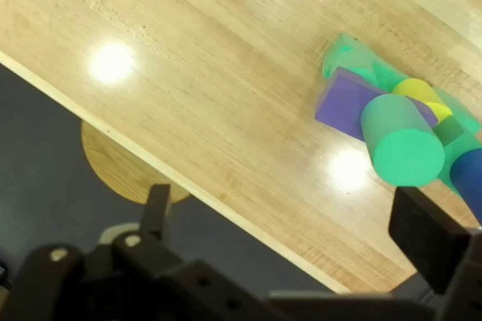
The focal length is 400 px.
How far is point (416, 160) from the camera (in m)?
0.222
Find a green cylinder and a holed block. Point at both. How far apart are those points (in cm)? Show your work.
Green cylinder: at (406, 151), depth ≈ 22.2 cm
Holed block: at (348, 93), depth ≈ 29.1 cm
Gap in the image plane ≈ 4.3 cm
Depth gap = 29.1 - 22.2 = 6.9 cm
Distance = √(gap in the image plane² + depth gap²) = √(4.3² + 6.9²) = 8.1 cm
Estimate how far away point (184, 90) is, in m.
0.531
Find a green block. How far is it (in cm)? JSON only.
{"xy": [458, 140], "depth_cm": 28.5}
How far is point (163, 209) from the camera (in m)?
0.135
